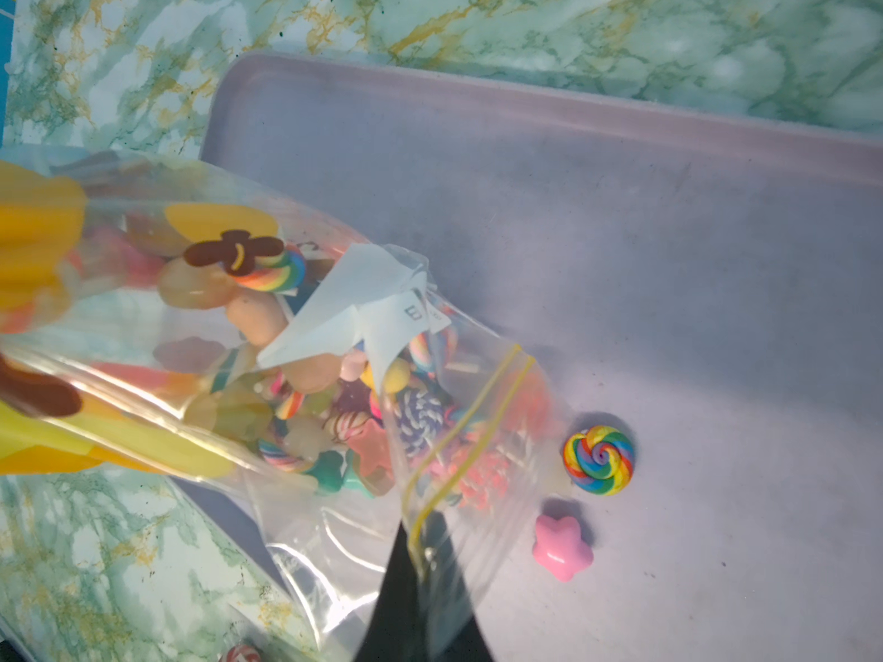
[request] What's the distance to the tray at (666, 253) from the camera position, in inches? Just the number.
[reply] 5.8
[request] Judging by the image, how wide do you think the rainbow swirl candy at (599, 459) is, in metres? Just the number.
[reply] 0.027
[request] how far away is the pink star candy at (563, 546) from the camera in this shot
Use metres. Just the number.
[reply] 0.153
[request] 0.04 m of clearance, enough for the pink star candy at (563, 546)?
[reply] Yes.
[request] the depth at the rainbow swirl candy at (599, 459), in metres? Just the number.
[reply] 0.150
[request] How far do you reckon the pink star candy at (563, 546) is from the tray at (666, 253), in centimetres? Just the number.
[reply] 11.7
